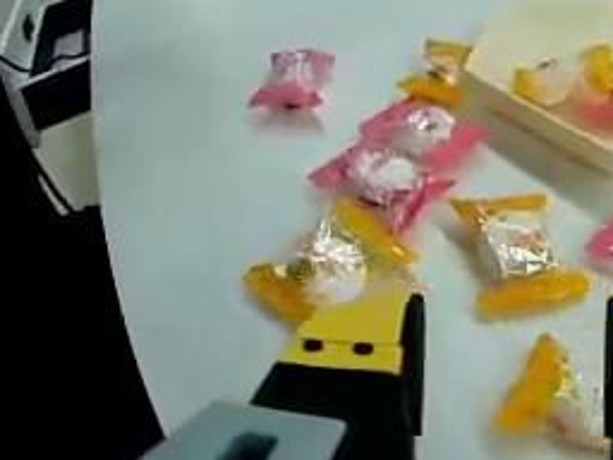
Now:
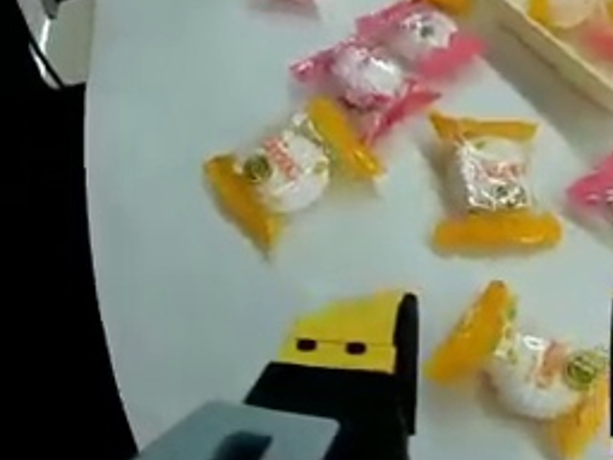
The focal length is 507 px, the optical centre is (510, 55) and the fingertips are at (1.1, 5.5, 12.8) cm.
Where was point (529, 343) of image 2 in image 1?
[583, 379]
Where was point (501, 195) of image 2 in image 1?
[531, 260]
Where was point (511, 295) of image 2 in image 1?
[560, 344]
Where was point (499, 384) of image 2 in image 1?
[567, 423]
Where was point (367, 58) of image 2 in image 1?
[381, 158]
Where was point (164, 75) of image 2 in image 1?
[181, 194]
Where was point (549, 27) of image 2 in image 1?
[538, 105]
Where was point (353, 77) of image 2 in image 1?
[370, 178]
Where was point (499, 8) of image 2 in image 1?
[489, 95]
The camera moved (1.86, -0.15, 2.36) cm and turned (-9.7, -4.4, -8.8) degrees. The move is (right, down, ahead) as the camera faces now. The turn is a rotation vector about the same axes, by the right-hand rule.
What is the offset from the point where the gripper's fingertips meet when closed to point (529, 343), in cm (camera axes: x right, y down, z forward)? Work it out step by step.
In image 1: (583, 379)
Lens distortion: too large to triangulate
Depth ≈ 15.3 cm
Right of the camera ≈ 0.7 cm
Down from the camera ≈ 9.8 cm
From the fingertips = (right, down, depth) - fingertips = (0.7, 9.8, 15.3) - (1.1, 5.5, 12.8) = (-0.4, 4.3, 2.5) cm
Between the fingers? no
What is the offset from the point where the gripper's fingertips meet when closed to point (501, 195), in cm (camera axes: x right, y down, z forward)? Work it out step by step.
In image 1: (531, 260)
Lens distortion: small
Without the rotation = (531, 260) rotated by (9.7, 4.4, 8.8) degrees = (544, 170)
Parallax in x = 544 - 501 = 43 px
Pixels from centre = 544 - 510 = 34 px
Depth = (focal length · move right - pixels from centre · move ahead) / parallax = (507 · 1.86 - 34 · 2.36) / 43 = (943.02 - 80.24) / 43 = 862.78 / 43 = 20.1 cm
Right of the camera ≈ -0.4 cm
Down from the camera ≈ 5.7 cm
From the fingertips = (right, down, depth) - fingertips = (-0.4, 5.7, 20.1) - (1.1, 5.5, 12.8) = (-1.5, 0.2, 7.3) cm
Between the fingers? no
